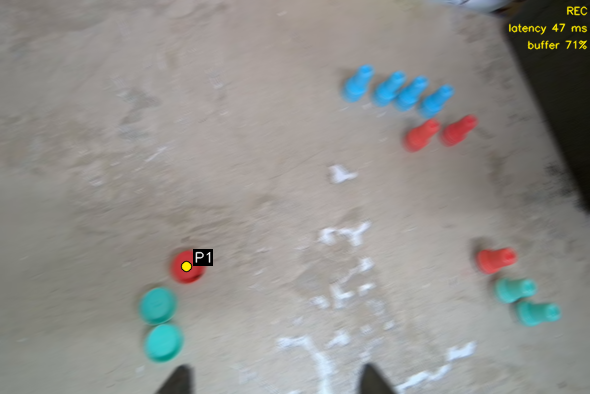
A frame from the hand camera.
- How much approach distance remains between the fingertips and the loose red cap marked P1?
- 0.140m.
